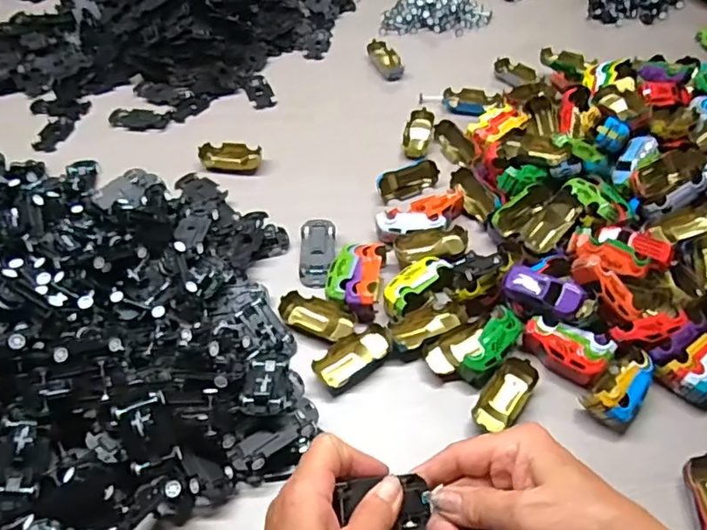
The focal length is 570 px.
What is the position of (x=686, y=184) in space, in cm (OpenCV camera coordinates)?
(30.3, -7.4, 51.2)

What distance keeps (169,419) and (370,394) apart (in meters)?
0.147

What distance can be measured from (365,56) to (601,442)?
524 mm

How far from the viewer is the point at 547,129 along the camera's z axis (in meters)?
0.598

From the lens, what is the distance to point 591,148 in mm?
554

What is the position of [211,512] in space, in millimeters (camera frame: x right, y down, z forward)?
(-94, 163, 375)

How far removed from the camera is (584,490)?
28.6 centimetres

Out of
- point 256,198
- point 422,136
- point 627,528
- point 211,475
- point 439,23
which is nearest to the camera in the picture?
point 627,528

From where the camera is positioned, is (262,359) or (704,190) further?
(704,190)

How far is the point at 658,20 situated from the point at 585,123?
1.113 ft

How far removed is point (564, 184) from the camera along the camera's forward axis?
0.526m

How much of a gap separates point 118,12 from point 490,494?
68.2 cm

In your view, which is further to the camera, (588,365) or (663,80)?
(663,80)

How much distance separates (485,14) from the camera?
77.9 centimetres

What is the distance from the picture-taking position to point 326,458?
0.320m

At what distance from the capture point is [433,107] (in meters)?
0.647

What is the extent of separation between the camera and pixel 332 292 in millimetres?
456

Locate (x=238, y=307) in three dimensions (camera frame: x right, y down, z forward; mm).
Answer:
(-92, 34, 455)

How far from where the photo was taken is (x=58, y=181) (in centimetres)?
56.3

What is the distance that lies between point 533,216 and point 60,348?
39.6 centimetres

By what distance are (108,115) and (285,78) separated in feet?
0.681

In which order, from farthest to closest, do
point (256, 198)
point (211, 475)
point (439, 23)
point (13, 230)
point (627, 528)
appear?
1. point (439, 23)
2. point (256, 198)
3. point (13, 230)
4. point (211, 475)
5. point (627, 528)

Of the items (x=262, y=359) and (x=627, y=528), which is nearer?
(x=627, y=528)
